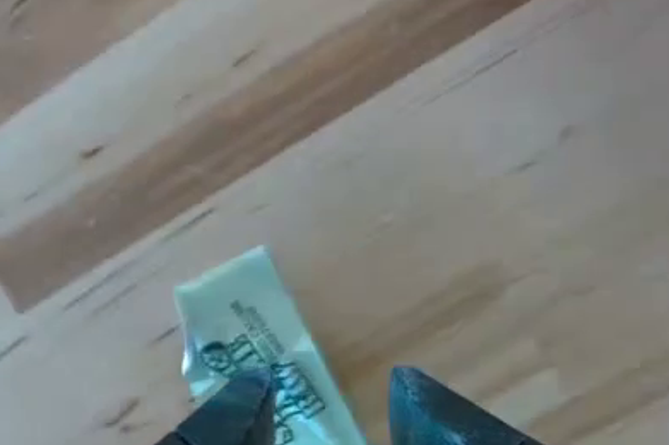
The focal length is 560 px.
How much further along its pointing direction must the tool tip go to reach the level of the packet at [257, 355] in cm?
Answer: around 3.3 centimeters
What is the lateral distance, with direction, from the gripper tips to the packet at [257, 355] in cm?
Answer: 1.8 centimeters to the left
